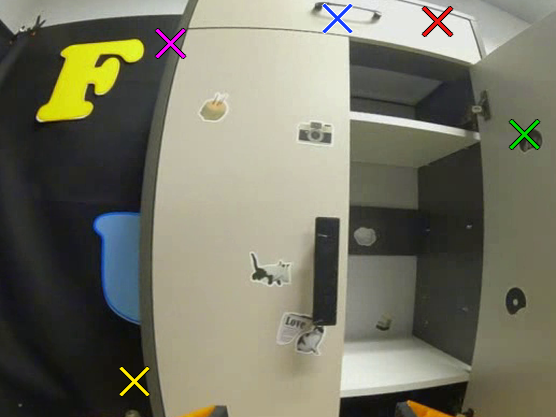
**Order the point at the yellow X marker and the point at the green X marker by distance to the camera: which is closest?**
the point at the green X marker

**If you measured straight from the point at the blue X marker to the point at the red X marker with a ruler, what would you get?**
20.4 centimetres

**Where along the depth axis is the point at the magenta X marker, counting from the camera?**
87.8 centimetres

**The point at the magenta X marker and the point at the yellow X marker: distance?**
107.5 centimetres

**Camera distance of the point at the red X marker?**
51.8 centimetres

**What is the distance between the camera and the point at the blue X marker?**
49.9 centimetres

